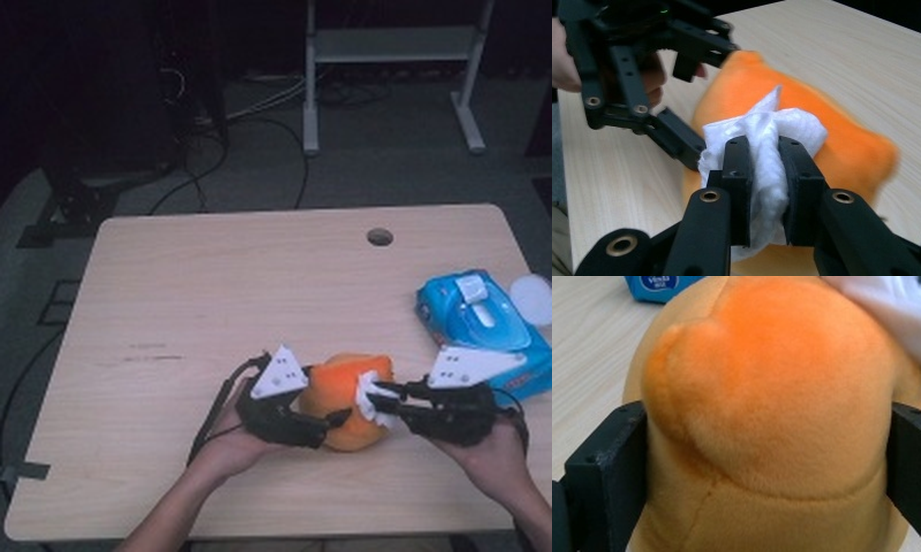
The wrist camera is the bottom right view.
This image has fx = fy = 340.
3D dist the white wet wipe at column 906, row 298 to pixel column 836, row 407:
4.2 centimeters
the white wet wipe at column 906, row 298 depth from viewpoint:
8.7 centimeters
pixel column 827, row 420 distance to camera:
6.8 centimeters
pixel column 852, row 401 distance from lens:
7.0 centimeters
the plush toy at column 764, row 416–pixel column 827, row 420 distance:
1.3 centimeters
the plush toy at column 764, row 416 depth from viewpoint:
6.7 centimeters
